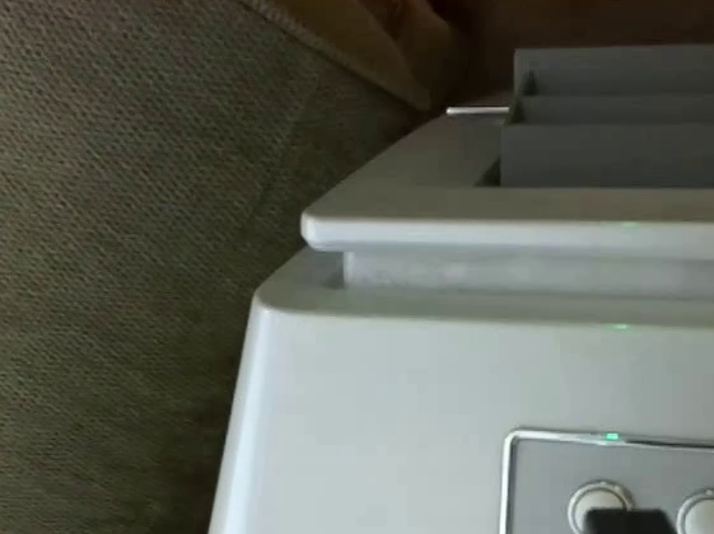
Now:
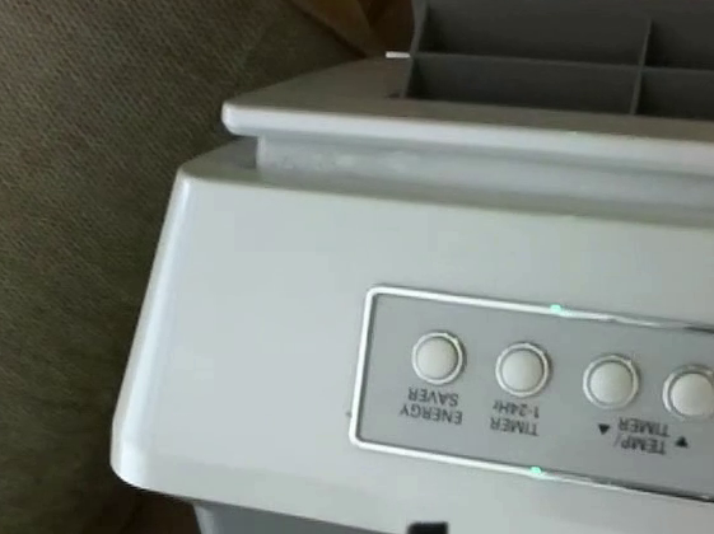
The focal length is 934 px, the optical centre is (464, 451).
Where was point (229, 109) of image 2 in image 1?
[309, 222]
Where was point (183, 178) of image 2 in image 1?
[260, 308]
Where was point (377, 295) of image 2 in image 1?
[517, 440]
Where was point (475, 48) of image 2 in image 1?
[579, 113]
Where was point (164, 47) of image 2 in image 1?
[199, 129]
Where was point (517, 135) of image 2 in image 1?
[676, 233]
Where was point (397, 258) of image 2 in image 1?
[538, 394]
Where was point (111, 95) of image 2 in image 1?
[142, 187]
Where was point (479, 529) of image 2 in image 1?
out of view
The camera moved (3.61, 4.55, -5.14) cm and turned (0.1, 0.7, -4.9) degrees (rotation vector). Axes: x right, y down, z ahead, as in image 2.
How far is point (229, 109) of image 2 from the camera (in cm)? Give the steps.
Same point in image 1: (309, 222)
Lens distortion: small
With the camera's turn undone = (309, 222) rotated by (-0.1, -0.7, 4.9) degrees = (317, 210)
Disparity in y = 210 - 109 = 101 px
Pixels from centre = 210 - 451 = -241 px
Depth = (focal length × move down - pixels from centre × move ahead) / disparity = (934 × 4.55 - (-241) × (-5.14)) / 101 = (4249.7 - 1238.74) / 101 = 3010.96 / 101 = 29.8 cm
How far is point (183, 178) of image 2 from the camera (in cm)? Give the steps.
Same point in image 1: (260, 308)
Lens distortion: small
With the camera's turn undone = (260, 308) rotated by (-0.1, -0.7, 4.9) degrees = (261, 292)
Disparity in y = 292 - 178 = 114 px
Pixels from centre = 292 - 451 = -159 px
Depth = (focal length × move down - pixels from centre × move ahead) / disparity = (934 × 4.55 - (-159) × (-5.14)) / 114 = (4249.7 - 817.26) / 114 = 3432.44 / 114 = 30.1 cm
